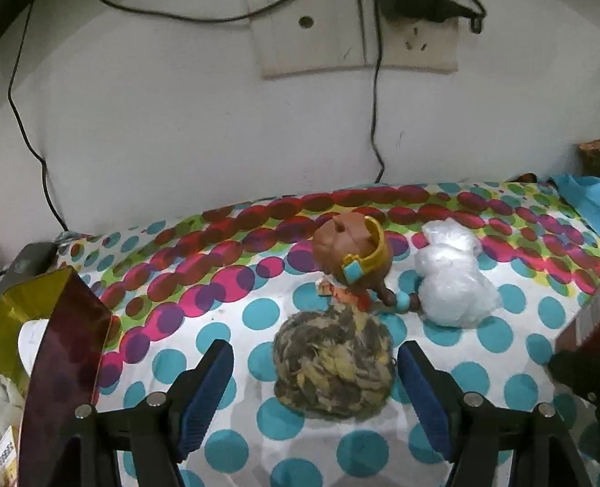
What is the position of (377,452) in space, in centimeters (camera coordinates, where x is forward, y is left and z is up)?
(9.7, -3.5, -9.5)

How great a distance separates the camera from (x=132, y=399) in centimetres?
13.0

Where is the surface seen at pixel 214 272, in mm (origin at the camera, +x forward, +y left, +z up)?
(203, 66, -21)

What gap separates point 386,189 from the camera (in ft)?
0.83

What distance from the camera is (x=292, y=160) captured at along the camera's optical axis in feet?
0.81

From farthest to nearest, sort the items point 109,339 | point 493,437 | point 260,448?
point 109,339
point 260,448
point 493,437

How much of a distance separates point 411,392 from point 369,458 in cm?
4.5

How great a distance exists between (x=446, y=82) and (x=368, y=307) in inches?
8.12

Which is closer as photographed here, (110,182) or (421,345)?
(421,345)

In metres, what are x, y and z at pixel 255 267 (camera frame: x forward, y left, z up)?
(0.200, 0.032, -0.017)

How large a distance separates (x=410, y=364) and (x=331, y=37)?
0.22m

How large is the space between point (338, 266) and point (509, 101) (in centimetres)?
25.7

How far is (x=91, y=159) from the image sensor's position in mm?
226

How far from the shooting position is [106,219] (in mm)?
278

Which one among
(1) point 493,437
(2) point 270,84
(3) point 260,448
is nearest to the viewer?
(1) point 493,437

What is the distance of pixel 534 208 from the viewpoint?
20.6 cm

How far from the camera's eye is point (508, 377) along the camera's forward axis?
106 millimetres

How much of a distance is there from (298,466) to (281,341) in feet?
0.21

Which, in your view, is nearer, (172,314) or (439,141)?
(172,314)

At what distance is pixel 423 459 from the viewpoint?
8.9 centimetres

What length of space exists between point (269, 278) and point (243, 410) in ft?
0.30

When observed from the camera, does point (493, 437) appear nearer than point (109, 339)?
Yes

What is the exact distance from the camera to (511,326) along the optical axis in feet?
0.42
